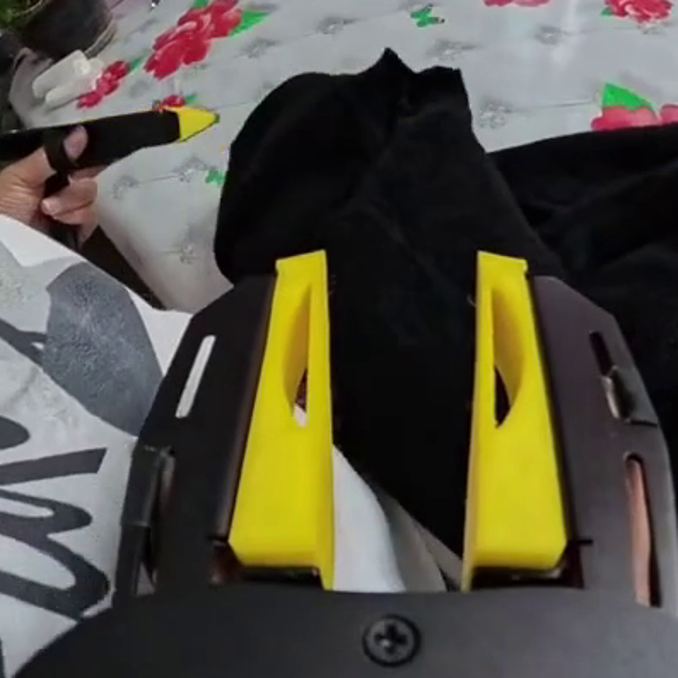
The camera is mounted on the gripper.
How much is the distance from point 513,448 to point 35,40, in cm?

127.7 cm

depth of point 212,431
In cm, please.

7.9 cm

Quick one: point 511,564 nearer the lens than point 540,178? Yes or no?

yes

Estimate the extra distance from the camera to point 193,149 compared with point 513,448. In cm, please.

57.8 cm

Depth to point 35,40, please. In cm, please.

84.7 cm

Could you tell me how far apart point 286,508 and point 511,564 really are, in cm?

3.3 cm

Roughly how far is point 540,178 from point 193,149 in the actual scene, in cm?

49.0 cm

Check whether the distance from the camera to point 286,508 exceeds 3 cm. Yes or no?

yes

